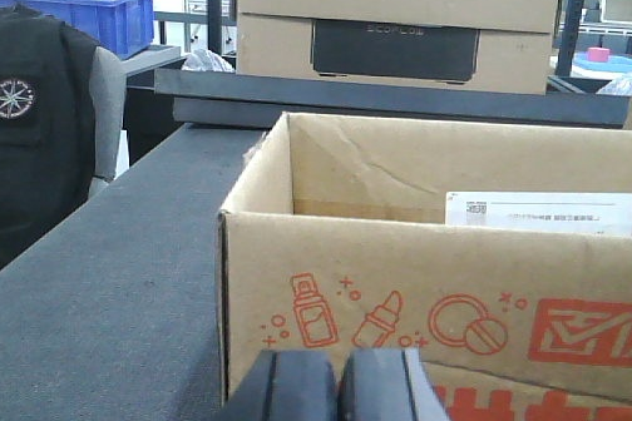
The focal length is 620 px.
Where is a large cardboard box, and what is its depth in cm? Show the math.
Location: (398, 10)
Edge pixels: (237, 17), (556, 17)
Size in the image = 556 - 237 = 319 px
Physical size: about 46.0 cm
Distance = focal length * physical size / size in the image = 620 * 46.0 / 319 = 89.4 cm
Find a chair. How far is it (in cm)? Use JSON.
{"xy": [15, 138], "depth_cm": 98.2}
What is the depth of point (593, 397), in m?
0.214
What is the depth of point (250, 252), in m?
0.201
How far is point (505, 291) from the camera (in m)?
0.202
